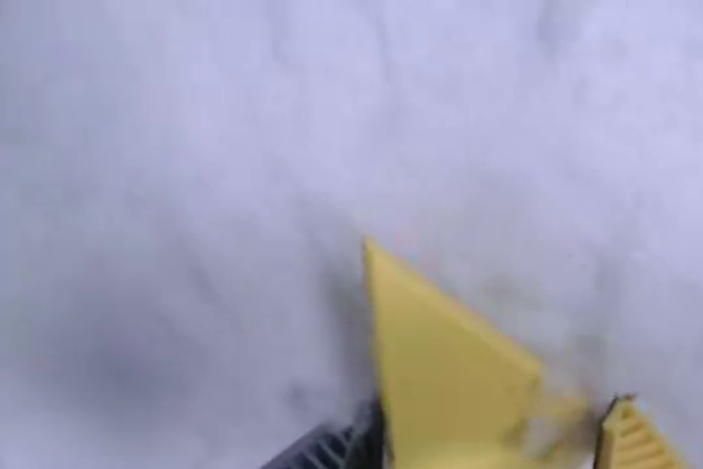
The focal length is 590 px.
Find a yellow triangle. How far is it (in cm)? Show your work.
Pixel: (459, 386)
Edges: (388, 431), (528, 413)
Size in pixels = sqrt((528 - 388)^2 + (431 - 413)^2) = 141 px
Real size: about 3.0 cm
Depth = focal length * real size / size in pixels = 590 * 3.0 / 141 = 12.6 cm
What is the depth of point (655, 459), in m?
0.106
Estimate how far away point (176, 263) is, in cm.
11.9
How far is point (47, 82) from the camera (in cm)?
10.5
